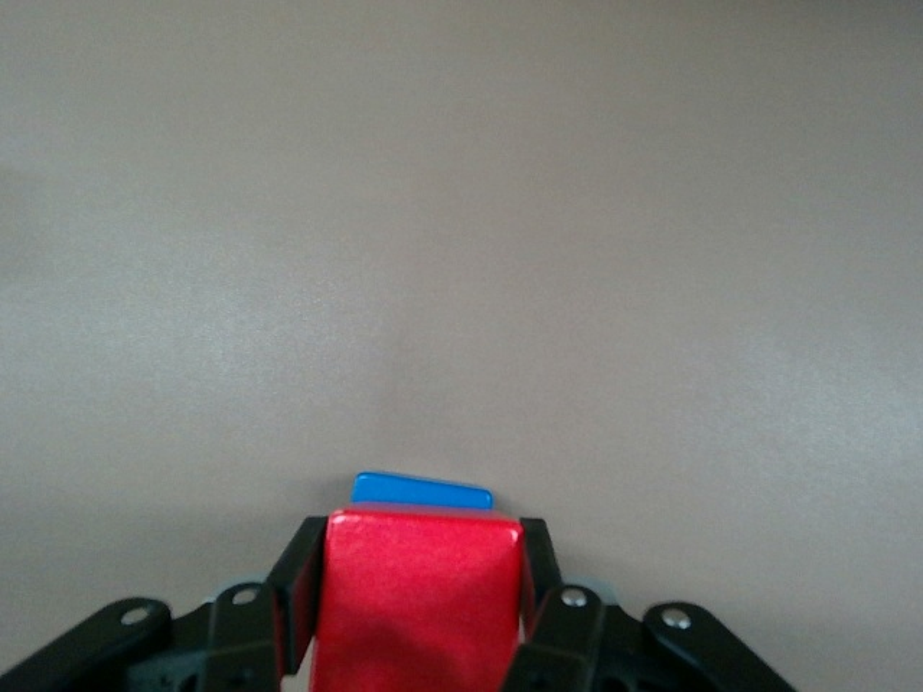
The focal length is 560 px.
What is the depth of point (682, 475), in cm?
24.2
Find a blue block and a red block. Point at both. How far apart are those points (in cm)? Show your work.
Blue block: at (372, 486), depth ≈ 19.2 cm
Red block: at (421, 580), depth ≈ 14.1 cm
Difference in the image plane ≈ 2.4 cm
Depth difference = 19.2 − 14.1 = 5.1 cm
Total distance = √(difference in the image plane² + depth difference²) = √(2.4² + 5.1²) = 5.6 cm
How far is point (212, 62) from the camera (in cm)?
27.8
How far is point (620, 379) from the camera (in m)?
0.25
